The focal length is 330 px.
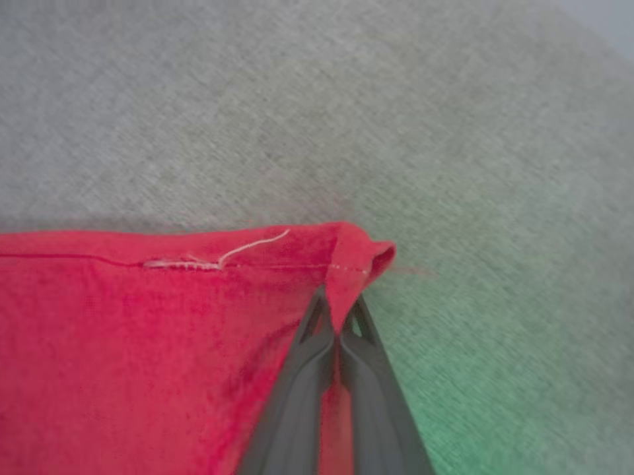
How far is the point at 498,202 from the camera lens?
105mm

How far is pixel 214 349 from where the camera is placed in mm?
96

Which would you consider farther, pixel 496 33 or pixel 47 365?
pixel 496 33

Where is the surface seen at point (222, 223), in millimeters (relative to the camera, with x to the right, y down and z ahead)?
(-29, -4, 103)

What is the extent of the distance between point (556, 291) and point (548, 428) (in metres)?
0.042

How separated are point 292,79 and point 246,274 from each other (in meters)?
0.067

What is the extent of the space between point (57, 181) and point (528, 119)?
15.9 centimetres

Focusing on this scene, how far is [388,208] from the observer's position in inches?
4.09

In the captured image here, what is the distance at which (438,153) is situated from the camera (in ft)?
0.351

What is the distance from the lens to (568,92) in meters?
0.115

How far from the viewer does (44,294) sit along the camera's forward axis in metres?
0.099

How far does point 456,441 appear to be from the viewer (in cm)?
9.4

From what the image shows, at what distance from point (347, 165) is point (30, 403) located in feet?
0.383

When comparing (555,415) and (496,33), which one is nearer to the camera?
(555,415)

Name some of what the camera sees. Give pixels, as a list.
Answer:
- loose white thread (241,249)

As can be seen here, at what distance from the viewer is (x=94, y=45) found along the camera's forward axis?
0.113 metres

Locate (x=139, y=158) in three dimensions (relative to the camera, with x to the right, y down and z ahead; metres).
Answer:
(-0.057, -0.025, 0.107)
